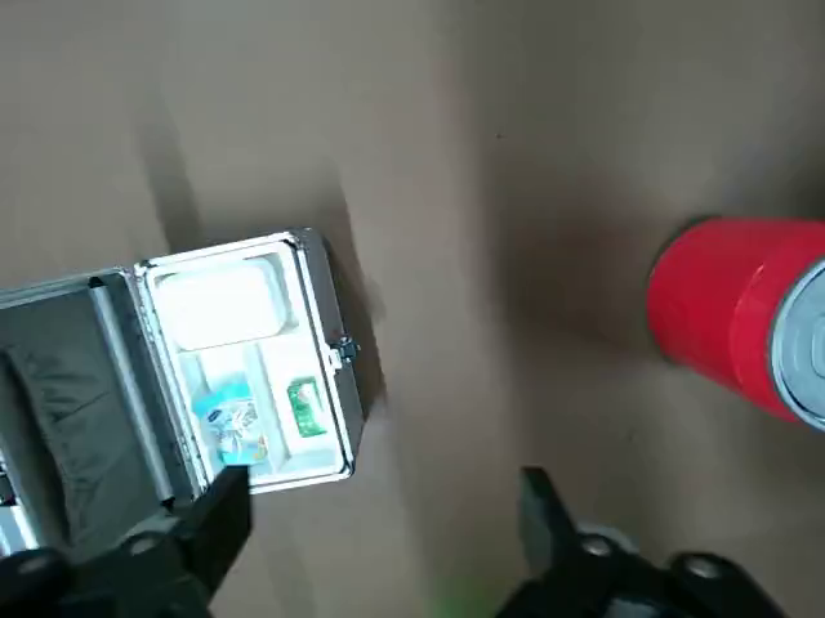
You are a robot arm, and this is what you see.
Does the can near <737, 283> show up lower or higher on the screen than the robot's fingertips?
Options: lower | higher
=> higher
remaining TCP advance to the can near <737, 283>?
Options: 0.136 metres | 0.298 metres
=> 0.298 metres
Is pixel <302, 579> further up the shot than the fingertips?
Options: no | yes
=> no
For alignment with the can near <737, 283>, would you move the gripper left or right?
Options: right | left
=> right
